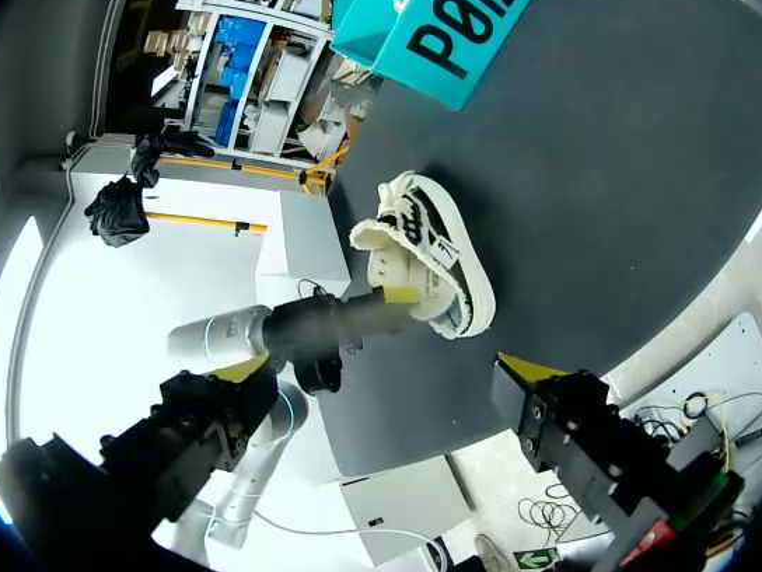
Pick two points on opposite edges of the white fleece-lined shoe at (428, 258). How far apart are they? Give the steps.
Physical span: about 13.9 cm
Edge pixels: (371, 285), (470, 239)
Span in pixels = sqrt((470 - 371)^2 + (285 - 239)^2) = 109 px
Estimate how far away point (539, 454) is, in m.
0.064
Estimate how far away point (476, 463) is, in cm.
110.7
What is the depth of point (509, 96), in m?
0.322
